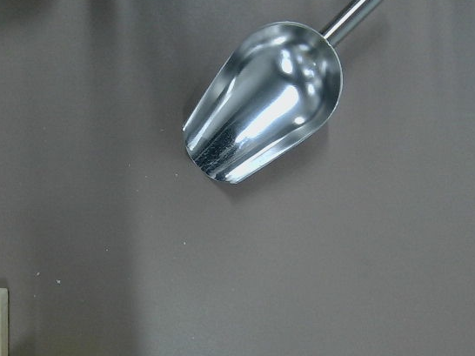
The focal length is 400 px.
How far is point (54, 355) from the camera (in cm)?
36.4
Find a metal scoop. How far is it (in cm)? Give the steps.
Pixel: (276, 91)
Edge pixels: (245, 39), (331, 114)
Apparent span = sqrt((331 - 245)^2 + (114 - 39)^2) = 114 px
Real span ≈ 9.6 cm
Distance = focal length * real span / apparent span = 400 * 9.6 / 114 = 33.7 cm
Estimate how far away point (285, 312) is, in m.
0.374
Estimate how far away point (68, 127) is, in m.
0.364
